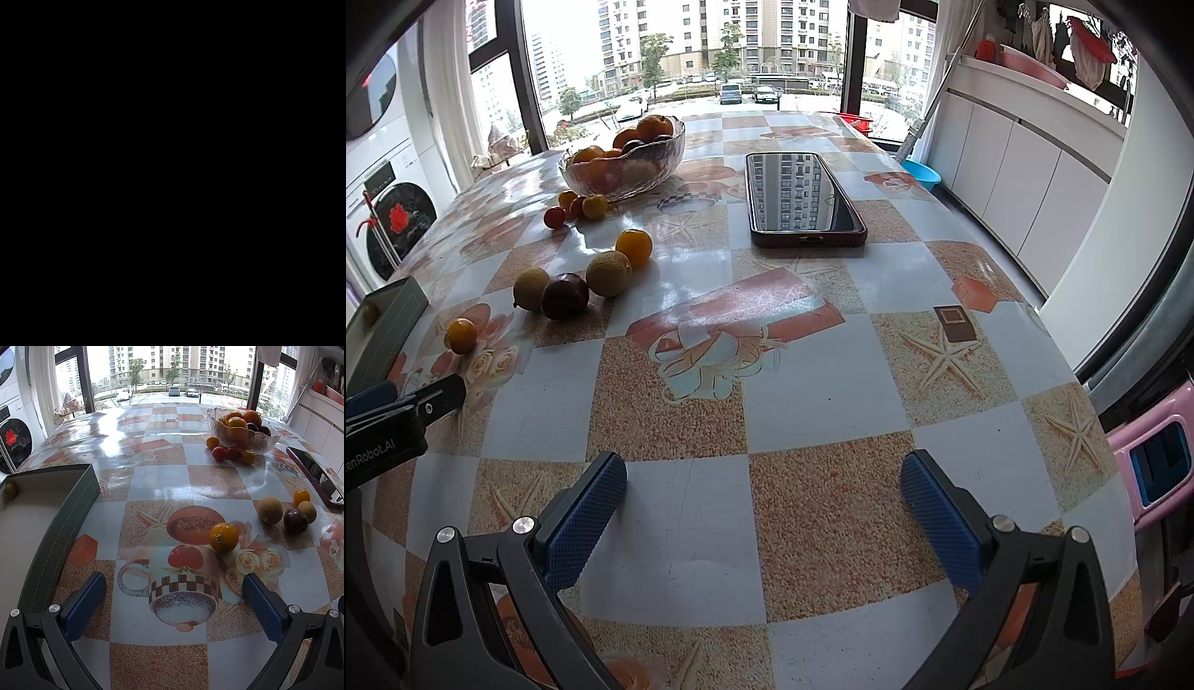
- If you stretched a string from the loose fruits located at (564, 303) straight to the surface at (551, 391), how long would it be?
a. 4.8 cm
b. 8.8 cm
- a. 4.8 cm
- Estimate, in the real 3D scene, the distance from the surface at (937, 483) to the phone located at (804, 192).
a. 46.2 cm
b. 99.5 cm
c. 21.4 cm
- c. 21.4 cm
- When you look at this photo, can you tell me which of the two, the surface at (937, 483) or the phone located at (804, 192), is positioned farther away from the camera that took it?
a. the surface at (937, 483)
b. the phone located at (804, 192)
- b. the phone located at (804, 192)
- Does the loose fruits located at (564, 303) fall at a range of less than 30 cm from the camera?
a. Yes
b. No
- a. Yes
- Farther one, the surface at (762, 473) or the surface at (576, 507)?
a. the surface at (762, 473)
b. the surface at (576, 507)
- a. the surface at (762, 473)
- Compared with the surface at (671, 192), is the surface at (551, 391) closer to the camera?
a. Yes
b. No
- a. Yes
